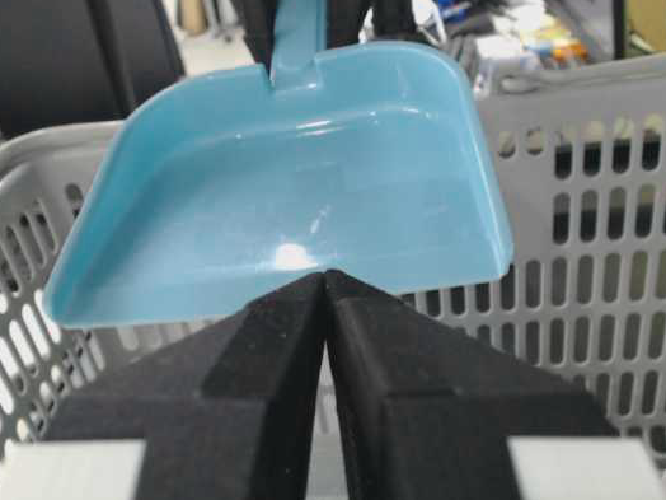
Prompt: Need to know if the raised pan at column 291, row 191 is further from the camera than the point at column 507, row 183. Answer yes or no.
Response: No.

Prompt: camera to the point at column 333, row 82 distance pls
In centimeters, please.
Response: About 31.0 centimeters.

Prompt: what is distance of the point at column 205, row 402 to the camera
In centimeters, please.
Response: Somewhere near 9.8 centimeters.

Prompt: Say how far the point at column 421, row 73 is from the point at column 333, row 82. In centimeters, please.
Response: About 3.3 centimeters, straight-line.

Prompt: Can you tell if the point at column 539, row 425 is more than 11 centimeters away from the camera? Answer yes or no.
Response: No.

